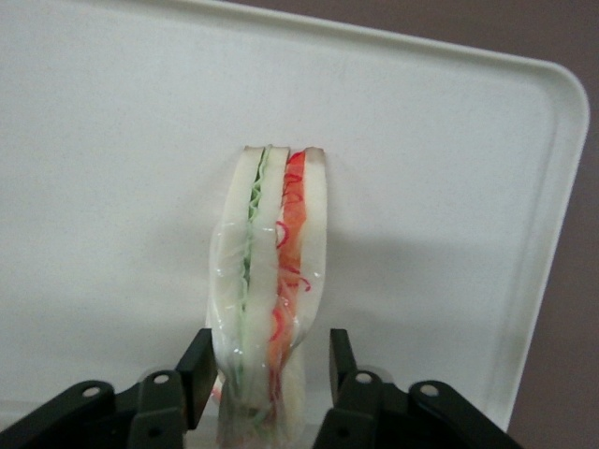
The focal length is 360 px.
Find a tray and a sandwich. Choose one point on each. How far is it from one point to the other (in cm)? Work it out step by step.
Tray: pixel (113, 141), depth ~ 20.3 cm
Sandwich: pixel (271, 282), depth ~ 14.9 cm
Gap across the image ~ 11.7 cm
Depth gap = 20.3 - 14.9 = 5.4 cm
Total distance = sqrt(gap across the image**2 + depth gap**2) = sqrt(11.7**2 + 5.4**2) = 12.9 cm
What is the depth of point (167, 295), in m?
0.219
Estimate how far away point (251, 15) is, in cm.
19.3
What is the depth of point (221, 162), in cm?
20.7
